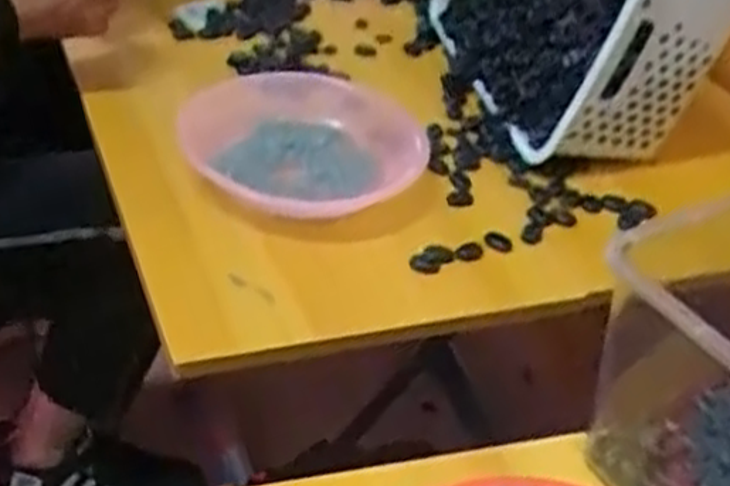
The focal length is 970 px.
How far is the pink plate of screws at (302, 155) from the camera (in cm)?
80.1
